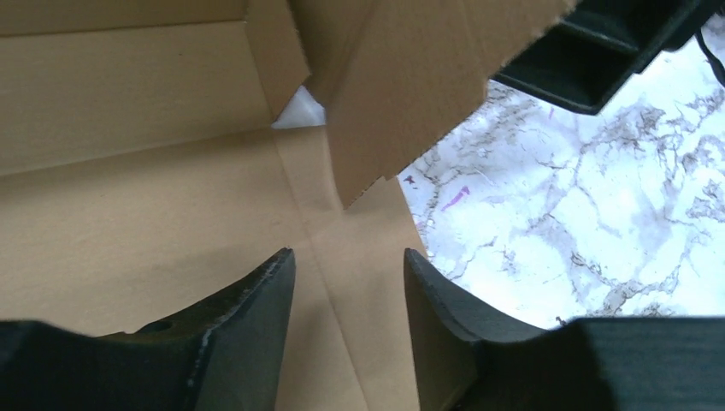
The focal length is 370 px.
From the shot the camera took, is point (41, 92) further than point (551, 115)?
No

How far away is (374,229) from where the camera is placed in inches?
7.87

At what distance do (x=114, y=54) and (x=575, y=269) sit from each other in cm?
30.2

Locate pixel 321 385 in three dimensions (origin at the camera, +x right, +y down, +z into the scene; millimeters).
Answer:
(-21, 83, 174)

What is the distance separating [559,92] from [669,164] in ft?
0.941

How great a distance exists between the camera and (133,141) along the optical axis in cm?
17.1

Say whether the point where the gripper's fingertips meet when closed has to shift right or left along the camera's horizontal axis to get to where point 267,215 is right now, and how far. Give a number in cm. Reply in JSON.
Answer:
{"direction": "left", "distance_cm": 4.2}

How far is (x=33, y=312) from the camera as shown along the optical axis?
144 mm

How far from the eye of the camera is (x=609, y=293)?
0.861 feet

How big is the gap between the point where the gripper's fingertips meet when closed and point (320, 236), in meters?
0.045

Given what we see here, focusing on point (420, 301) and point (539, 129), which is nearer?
point (420, 301)

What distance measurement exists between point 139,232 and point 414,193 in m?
0.143

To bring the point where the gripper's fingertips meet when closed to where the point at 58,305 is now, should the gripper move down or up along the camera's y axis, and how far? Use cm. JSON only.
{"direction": "down", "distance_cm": 1.9}

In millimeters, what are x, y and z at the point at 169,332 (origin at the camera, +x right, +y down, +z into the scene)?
(-36, 23, 68)

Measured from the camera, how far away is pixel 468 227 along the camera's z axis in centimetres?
23.1

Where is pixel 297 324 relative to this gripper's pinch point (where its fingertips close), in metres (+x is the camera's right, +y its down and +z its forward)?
(-0.026, 0.036, 0.028)

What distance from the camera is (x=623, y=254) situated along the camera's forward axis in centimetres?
27.7

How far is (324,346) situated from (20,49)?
0.192m

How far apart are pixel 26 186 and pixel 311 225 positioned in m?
0.121

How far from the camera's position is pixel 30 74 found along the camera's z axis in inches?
6.42

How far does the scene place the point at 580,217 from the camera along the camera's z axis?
27.0cm

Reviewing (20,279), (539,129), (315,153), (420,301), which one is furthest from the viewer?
(539,129)

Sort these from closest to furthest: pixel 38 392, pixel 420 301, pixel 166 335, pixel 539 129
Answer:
pixel 38 392, pixel 166 335, pixel 420 301, pixel 539 129

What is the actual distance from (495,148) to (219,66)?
0.592 feet

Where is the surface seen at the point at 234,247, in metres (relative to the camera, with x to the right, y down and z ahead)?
(-0.062, 0.018, 0.175)

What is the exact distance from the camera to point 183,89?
7.28 inches

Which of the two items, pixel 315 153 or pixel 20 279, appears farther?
pixel 315 153
